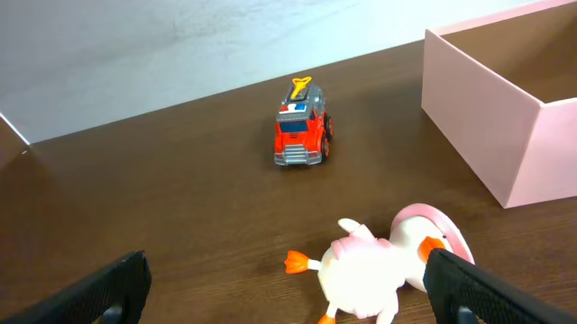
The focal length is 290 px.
Q: A shout from the camera bounces off each object. Which of the red toy fire truck or the pink-and-white duck toy sends its echo back slower?
A: The red toy fire truck
Q: Is `depth(the red toy fire truck) - depth(the pink-and-white duck toy)` negative or positive?
A: Positive
Q: If you swept your eyes down from the top edge of the picture, which of the pink-and-white duck toy or the red toy fire truck would you come to first?
A: The red toy fire truck
